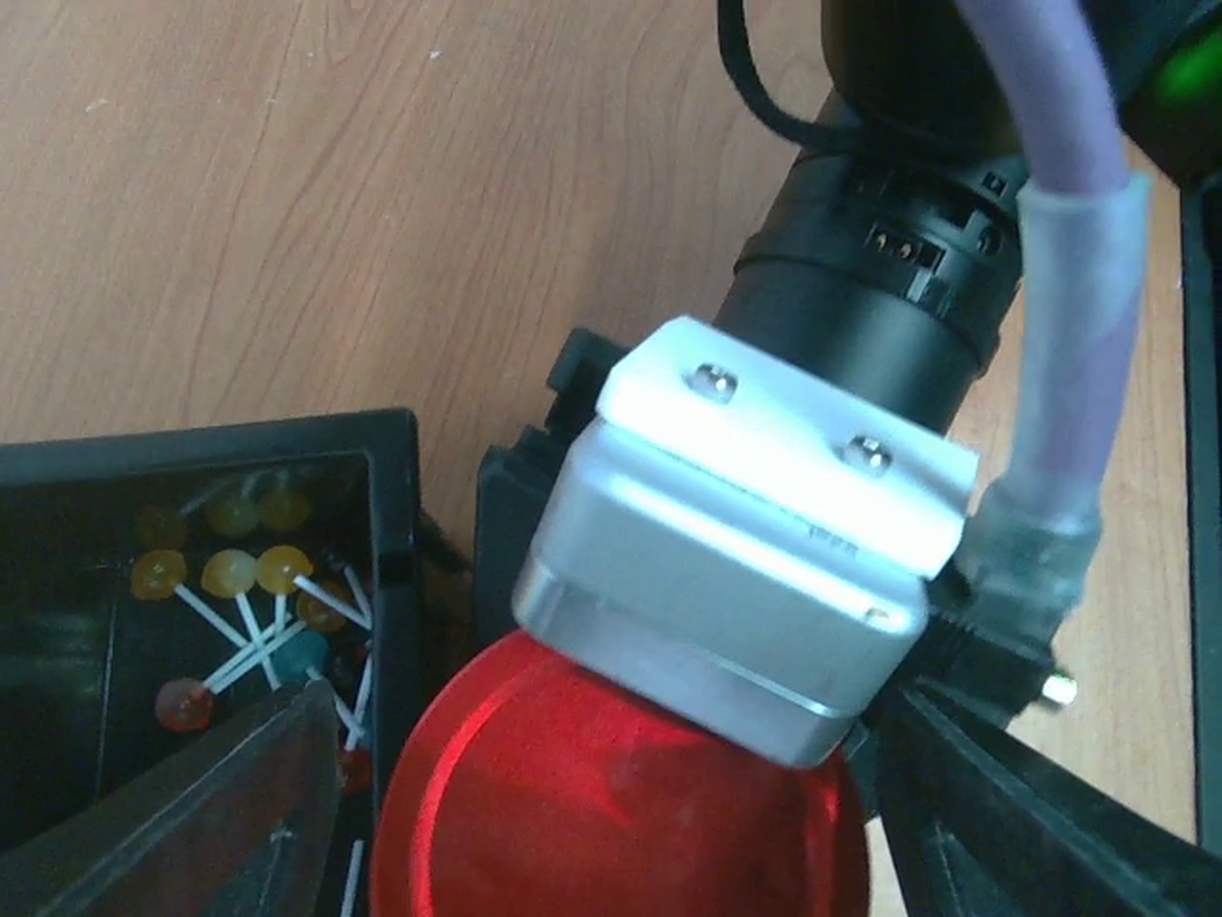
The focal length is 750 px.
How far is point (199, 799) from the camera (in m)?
0.064
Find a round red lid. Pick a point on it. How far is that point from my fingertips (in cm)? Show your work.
Where the fingertips would meet: pixel (609, 731), depth ≈ 9.5 cm
Round red lid: pixel (548, 793), depth ≈ 9.5 cm
Forward = object depth - fingertip depth = 9.5 - 9.5 = 0.0 cm
Right of the fingertips ≈ -0.8 cm
Down from the fingertips ≈ 0.8 cm
Total distance = sqrt(forward^2 + right^2 + down^2) = sqrt(0.0^2 + (-0.8)^2 + 0.8^2) = 1.1 cm
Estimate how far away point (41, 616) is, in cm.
20.8
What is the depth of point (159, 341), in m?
0.250
